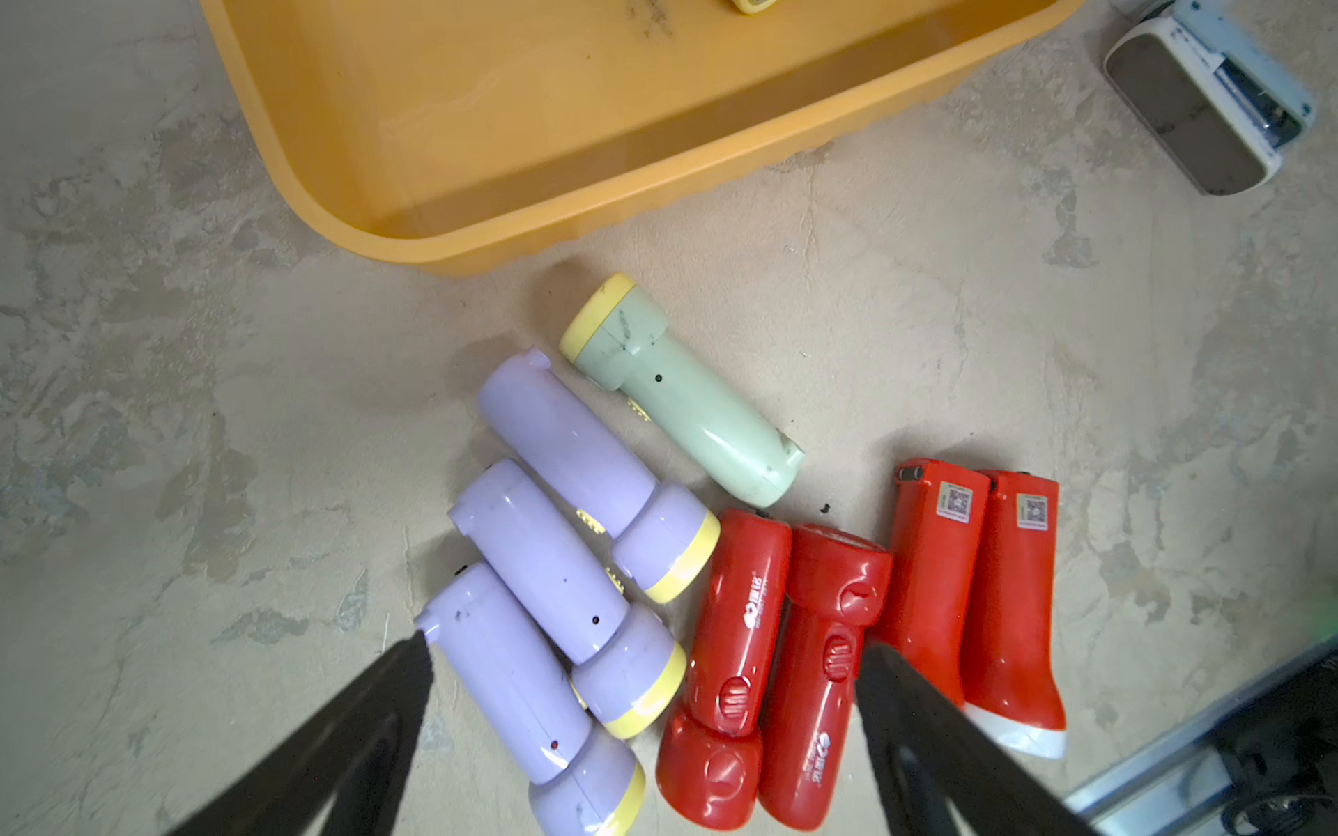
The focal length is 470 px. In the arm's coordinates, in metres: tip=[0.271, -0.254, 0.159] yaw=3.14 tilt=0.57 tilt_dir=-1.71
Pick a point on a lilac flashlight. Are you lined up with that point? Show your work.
Lilac flashlight: at (657, 520)
Going straight down, the gripper lands at: (629, 559)
Error right in the picture ≈ 0.012 m
Error up in the picture ≈ 0.015 m
Picture right, in the arm's axes = (cos(yaw), sin(yaw)) = (cos(3.14), sin(3.14)) = (-1.000, 0.002)
Picture up, in the arm's axes = (-sin(yaw), cos(yaw)) = (-0.002, -1.000)
Move = error right × picture right + error up × picture up = 0.012 × (-1.000, 0.002) + 0.015 × (-0.002, -1.000) = (-0.012, -0.015) m
Goal = tip + move = (0.271, -0.254) + (-0.012, -0.015) = (0.259, -0.269) m
Distance to move = √((-0.012)² + (-0.015)²) = 0.019 m
Lined up (within 0.02 m)? 0.019 < 0.02, so yes
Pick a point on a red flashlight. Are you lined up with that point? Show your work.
Red flashlight: at (838, 564)
Going straight down, the gripper lands at: (629, 559)
Error right in the picture ≈ 0.091 m
Error up in the picture ≈ -0.004 m
Picture right, in the arm's axes = (cos(yaw), sin(yaw)) = (cos(3.14), sin(3.14)) = (-1.000, 0.002)
Picture up, in the arm's axes = (-sin(yaw), cos(yaw)) = (-0.002, -1.000)
Move = error right × picture right + error up × picture up = 0.091 × (-1.000, 0.002) + (-0.004) × (-0.002, -1.000) = (-0.091, 0.004) m
Goal = tip + move = (0.271, -0.254) + (-0.091, 0.004) = (0.180, -0.250) m
Distance to move = √((-0.091)² + 0.004²) = 0.091 m
Lined up (within 0.02 m)? 0.091 ≥ 0.02, so no
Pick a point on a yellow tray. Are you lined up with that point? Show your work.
Yellow tray: at (462, 132)
Going straight down, the gripper lands at: (629, 559)
Error right in the picture ≈ -0.081 m
Error up in the picture ≈ 0.192 m
Picture right, in the arm's axes = (cos(yaw), sin(yaw)) = (cos(3.14), sin(3.14)) = (-1.000, 0.002)
Picture up, in the arm's axes = (-sin(yaw), cos(yaw)) = (-0.002, -1.000)
Move = error right × picture right + error up × picture up = -0.081 × (-1.000, 0.002) + 0.192 × (-0.002, -1.000) = (0.081, -0.192) m
Goal = tip + move = (0.271, -0.254) + (0.081, -0.192) = (0.352, -0.446) m
Distance to move = √(0.081² + (-0.192)²) = 0.208 m
Lined up (within 0.02 m)? 0.208 ≥ 0.02, so no
